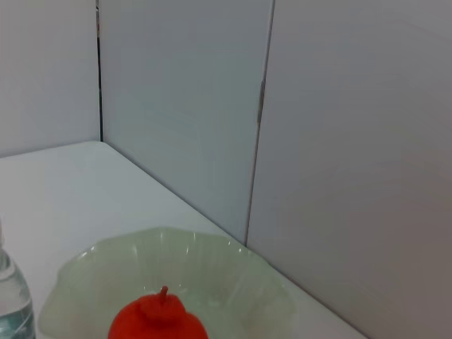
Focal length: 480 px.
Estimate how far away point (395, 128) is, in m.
0.404
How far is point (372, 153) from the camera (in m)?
0.427
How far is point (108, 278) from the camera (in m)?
0.483
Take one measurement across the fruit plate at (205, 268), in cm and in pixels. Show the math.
Physical span ~ 21.1 cm
Edge pixels: (56, 283), (284, 283)
Span in the image = 284 - 56 = 228 px
